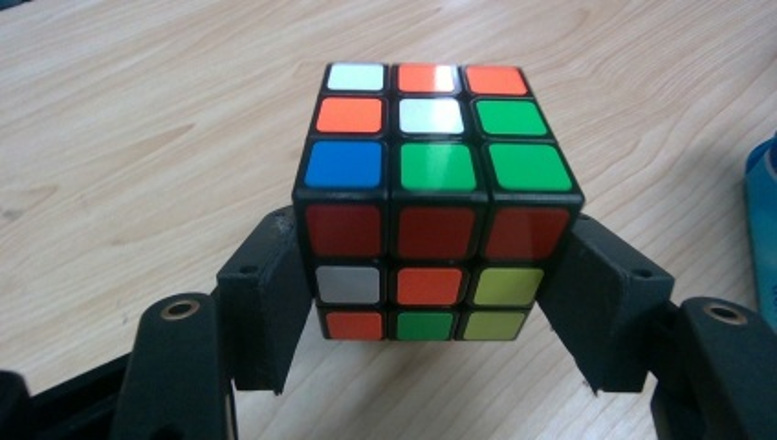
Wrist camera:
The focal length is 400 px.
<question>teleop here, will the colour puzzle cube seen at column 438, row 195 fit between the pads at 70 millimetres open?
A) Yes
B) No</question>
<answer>A</answer>
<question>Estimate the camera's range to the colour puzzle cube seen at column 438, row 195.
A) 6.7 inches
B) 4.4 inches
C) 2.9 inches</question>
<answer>C</answer>
